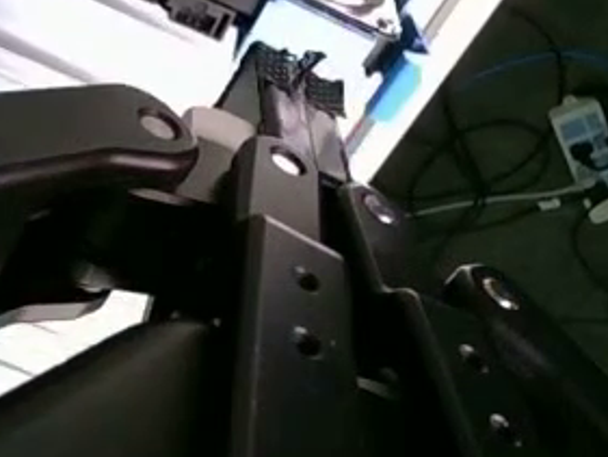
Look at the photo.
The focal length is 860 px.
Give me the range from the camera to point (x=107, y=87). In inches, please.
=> around 4.4 in
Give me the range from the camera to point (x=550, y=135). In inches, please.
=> around 53.7 in
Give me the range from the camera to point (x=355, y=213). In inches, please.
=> around 4.9 in
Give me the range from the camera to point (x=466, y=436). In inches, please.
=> around 3.3 in
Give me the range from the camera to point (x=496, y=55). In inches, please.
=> around 50.5 in
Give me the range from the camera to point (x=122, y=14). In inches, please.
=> around 13.9 in
